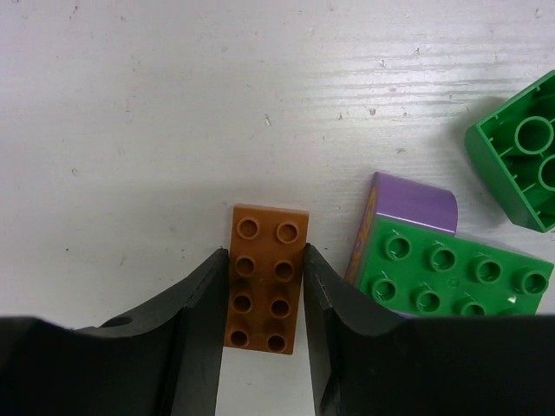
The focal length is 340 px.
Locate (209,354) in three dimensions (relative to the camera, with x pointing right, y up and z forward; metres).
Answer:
(-0.021, -0.043, 0.101)

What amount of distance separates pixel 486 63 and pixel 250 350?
0.527 ft

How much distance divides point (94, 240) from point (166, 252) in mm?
34

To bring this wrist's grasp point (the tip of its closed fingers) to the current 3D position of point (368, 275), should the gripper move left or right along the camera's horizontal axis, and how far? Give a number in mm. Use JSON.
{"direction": "right", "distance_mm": 38}

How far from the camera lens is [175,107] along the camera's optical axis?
0.481 ft

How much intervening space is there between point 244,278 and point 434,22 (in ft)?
0.425

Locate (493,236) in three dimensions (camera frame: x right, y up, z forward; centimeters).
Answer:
(9.3, -1.1, 14.6)

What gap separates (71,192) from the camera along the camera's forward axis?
0.509ft

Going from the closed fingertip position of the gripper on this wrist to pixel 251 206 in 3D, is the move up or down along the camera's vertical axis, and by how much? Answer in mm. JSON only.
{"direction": "up", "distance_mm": 21}

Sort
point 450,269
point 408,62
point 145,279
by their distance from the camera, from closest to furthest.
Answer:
point 450,269 → point 408,62 → point 145,279

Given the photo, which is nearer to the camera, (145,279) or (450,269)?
(450,269)

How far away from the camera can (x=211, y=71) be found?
0.470 feet

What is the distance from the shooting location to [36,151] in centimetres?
15.3

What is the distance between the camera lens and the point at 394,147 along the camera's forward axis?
0.144 meters

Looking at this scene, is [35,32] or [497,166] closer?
[497,166]

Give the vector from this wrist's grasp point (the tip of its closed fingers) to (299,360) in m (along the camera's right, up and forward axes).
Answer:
(0.015, -0.051, 0.012)

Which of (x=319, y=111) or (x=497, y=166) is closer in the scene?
(x=497, y=166)

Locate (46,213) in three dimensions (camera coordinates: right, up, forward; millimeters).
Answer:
(-108, -1, 157)

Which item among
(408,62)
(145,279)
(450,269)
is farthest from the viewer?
(145,279)

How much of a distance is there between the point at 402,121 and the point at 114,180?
0.420ft

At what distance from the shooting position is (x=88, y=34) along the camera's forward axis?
144 millimetres

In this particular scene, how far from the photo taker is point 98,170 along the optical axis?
15.3 centimetres

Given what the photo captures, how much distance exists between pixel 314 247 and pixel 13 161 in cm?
14.1

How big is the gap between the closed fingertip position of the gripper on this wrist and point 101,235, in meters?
0.078

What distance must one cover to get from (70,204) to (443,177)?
0.545ft

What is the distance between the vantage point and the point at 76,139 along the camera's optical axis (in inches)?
5.95

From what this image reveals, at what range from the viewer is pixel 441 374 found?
0.101ft
